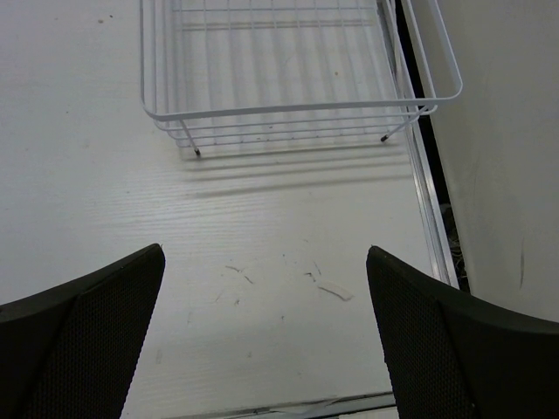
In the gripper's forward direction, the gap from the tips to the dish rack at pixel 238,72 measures 34.6 cm.
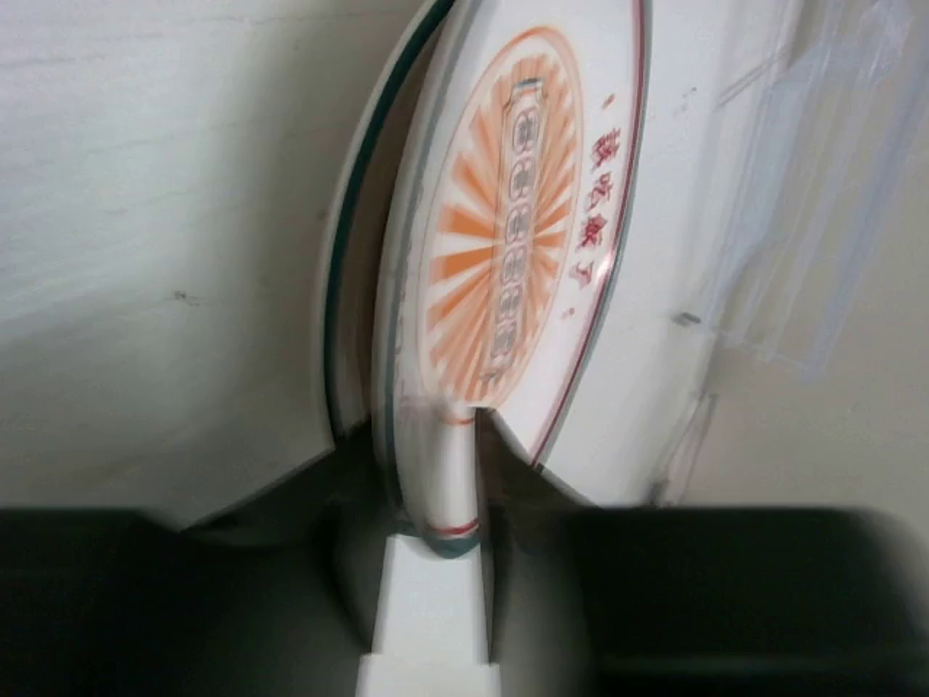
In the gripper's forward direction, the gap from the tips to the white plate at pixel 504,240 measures 3.8 cm.
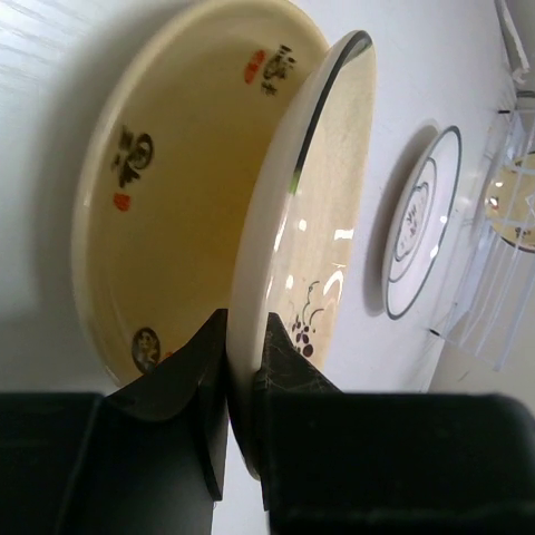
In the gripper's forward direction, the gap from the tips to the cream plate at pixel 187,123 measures 4.6 cm.
